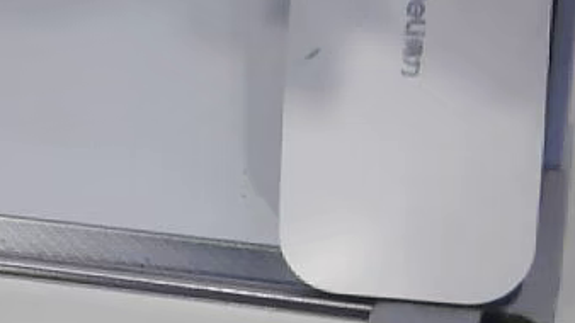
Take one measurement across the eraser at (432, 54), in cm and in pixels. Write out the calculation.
Physical span ≈ 6.3 cm
Opposite edges: (289, 46), (547, 62)
Apparent span = √((547 - 289)² + (62 - 46)²) = 258 px
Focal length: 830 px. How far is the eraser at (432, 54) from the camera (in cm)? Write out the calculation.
Distance from the camera = focal length · physical span / apparent span = 830 · 6.3 / 258 = 20.3 cm
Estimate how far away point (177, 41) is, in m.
0.246
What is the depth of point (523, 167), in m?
0.201
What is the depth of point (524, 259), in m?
0.200
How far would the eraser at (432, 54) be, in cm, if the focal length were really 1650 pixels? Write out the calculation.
Distance from the camera = focal length · physical span / apparent span = 1650 · 6.3 / 258 = 40.3 cm
